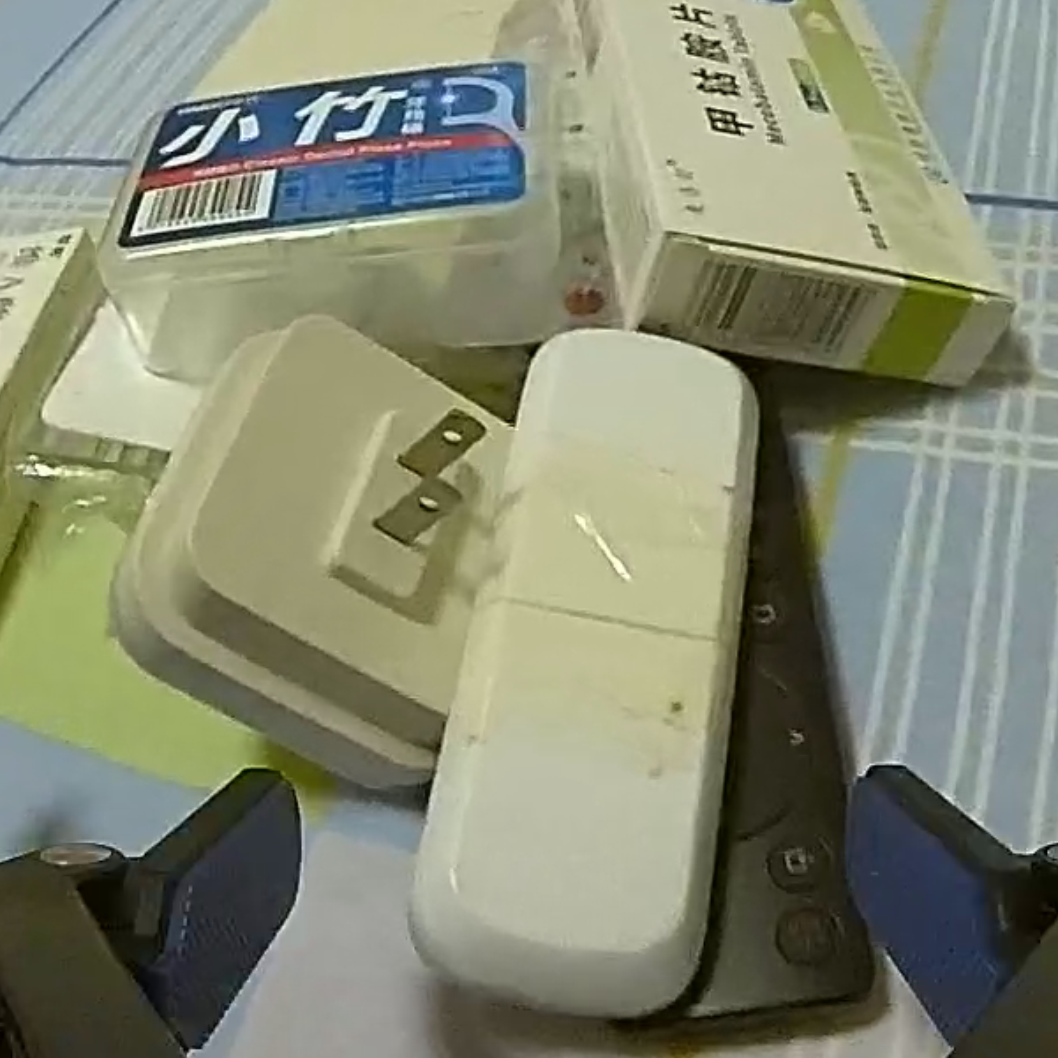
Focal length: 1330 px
For a narrow frame that holds only half the photo, left or right, which half should go in so the white plug adapter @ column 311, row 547 is included? left
If the white plug adapter slid steadily leftward across the picture while the white remote stayed put, would their side-to-side gap shrink at first? no
